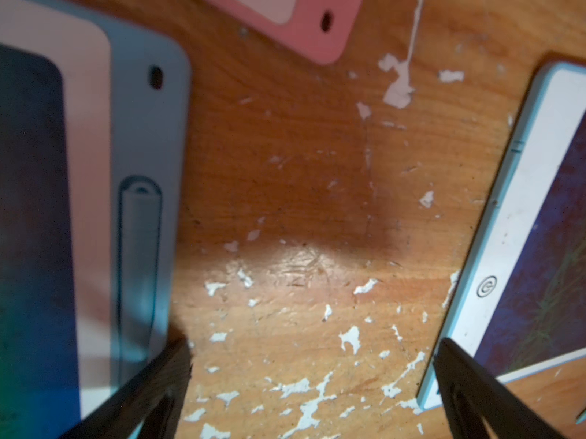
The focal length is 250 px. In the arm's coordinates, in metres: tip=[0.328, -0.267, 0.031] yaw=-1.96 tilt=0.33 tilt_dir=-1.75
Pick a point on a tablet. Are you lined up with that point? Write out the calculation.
Tablet: pixel (557, 293)
Spot straight below the gripper: (299, 325)
Error right in the picture ~ 0.171 m
Error up in the picture ~ -0.023 m (as if seen from straight overhead; perspective puts the point's pixel above the landing spot)
Picture right, in the arm's axes = (cos(yaw), sin(yaw)) = (cos(-1.96), sin(-1.96)) = (-0.379, -0.925)
Picture up, in the arm's axes = (-sin(yaw), cos(yaw)) = (0.925, -0.379)
Move = error right * picture right + error up * picture up = 0.171 * (-0.379, -0.925) + (-0.023) * (0.925, -0.379) = (-0.086, -0.149) m
New position = tip + move = (0.328, -0.267) + (-0.086, -0.149) = (0.242, -0.416) m
Length of the move = sqrt((-0.086)**2 + (-0.149)**2) = 0.172 m
Lined up (within 0.02 m)? 0.172 >= 0.02, so no
